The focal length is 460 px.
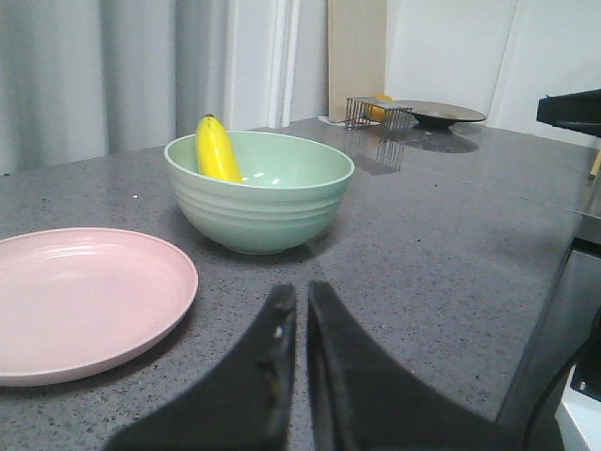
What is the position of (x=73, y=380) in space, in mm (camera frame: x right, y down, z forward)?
(-142, 108, 292)

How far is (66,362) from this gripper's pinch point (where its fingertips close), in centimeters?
26.2

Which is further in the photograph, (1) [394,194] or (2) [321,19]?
(2) [321,19]

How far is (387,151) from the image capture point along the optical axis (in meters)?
0.951

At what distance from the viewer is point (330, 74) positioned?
3.677 ft

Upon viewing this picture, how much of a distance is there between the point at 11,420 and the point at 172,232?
0.260m

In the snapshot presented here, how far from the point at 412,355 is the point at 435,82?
113.2cm

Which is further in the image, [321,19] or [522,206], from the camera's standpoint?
[321,19]

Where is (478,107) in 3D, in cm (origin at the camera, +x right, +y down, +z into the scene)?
(50.3, -28.2, 132.3)

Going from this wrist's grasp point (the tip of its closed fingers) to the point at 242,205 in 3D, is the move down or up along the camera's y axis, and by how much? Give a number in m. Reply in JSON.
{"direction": "up", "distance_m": 0.034}

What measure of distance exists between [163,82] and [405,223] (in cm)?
46.8

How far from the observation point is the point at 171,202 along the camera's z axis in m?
0.591

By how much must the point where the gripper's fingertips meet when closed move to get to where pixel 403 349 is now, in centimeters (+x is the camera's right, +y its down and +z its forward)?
(8.3, 8.1, 25.8)

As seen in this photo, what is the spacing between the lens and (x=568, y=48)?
1.177m

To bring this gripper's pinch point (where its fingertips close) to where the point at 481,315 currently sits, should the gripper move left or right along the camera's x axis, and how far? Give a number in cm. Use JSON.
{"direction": "right", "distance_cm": 16.8}

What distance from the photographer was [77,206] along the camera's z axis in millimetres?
548

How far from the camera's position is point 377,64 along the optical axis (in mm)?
1274

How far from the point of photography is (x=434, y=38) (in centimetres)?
131.5

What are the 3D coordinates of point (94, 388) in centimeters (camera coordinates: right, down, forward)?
(-13.3, 11.7, 30.0)

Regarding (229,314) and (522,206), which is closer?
(229,314)

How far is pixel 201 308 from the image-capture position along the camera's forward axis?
391 mm

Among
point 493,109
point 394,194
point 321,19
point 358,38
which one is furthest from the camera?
point 493,109

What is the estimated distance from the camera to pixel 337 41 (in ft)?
3.652

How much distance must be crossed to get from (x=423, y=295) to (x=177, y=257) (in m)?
0.237

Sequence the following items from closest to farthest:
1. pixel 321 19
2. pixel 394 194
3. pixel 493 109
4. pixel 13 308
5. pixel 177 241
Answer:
pixel 13 308
pixel 177 241
pixel 394 194
pixel 321 19
pixel 493 109

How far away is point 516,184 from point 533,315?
0.449 meters

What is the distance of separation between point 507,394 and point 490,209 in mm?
407
